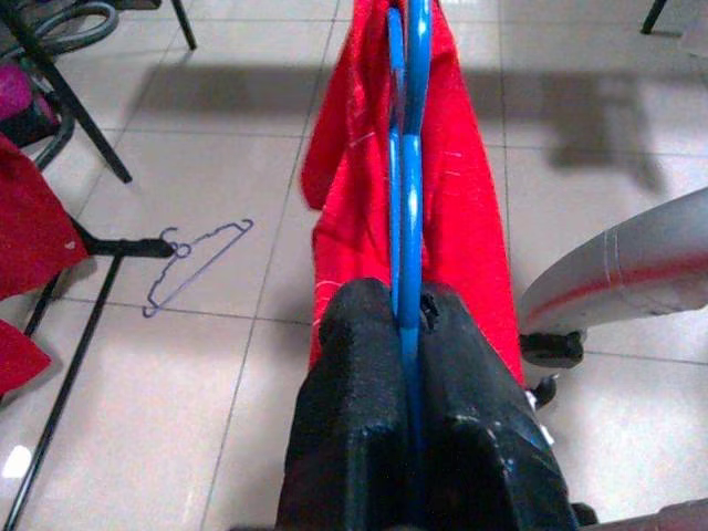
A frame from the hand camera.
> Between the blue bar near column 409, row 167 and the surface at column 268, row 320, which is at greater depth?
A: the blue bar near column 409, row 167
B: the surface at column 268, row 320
B
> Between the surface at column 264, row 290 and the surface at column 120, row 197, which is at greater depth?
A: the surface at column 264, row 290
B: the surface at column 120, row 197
B
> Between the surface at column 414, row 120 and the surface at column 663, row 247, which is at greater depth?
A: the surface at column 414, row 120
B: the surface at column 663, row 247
B
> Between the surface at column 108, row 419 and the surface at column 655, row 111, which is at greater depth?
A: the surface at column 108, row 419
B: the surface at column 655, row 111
B
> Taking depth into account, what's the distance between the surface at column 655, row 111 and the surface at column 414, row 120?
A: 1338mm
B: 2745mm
A
